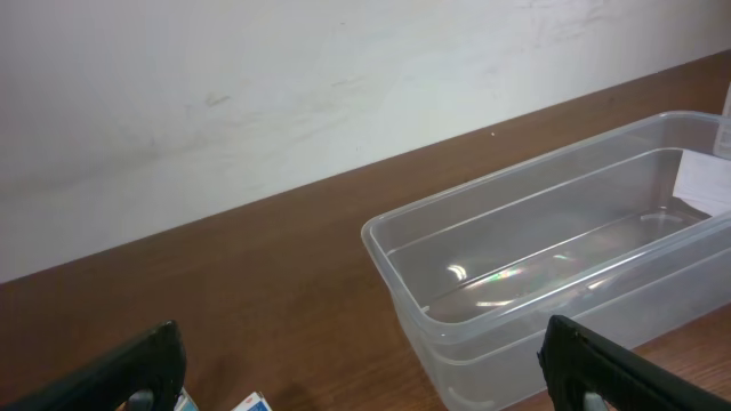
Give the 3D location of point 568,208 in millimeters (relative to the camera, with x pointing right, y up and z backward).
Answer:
(195, -2, -358)

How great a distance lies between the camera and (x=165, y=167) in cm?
56.1

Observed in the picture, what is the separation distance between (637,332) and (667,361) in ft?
0.07

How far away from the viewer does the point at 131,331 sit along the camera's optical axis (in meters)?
0.40

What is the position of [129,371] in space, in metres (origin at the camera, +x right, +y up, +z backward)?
(-0.048, -0.033, -0.074)

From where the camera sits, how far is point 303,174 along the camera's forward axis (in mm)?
624

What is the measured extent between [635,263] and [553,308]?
0.191 ft

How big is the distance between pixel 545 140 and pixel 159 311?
0.58m

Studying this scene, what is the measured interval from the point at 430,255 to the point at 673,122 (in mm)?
254

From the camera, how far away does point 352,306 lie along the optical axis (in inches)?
14.06

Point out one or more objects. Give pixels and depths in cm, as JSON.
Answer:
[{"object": "white wall", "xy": [287, 80], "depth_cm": 55.6}]

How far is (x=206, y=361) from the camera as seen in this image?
33.7cm

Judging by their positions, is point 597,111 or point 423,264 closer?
point 423,264

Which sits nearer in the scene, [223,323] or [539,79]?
[223,323]

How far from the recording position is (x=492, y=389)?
22.8cm

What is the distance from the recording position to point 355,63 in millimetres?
572

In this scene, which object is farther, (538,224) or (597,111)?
(597,111)

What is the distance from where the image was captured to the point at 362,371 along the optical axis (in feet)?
0.96
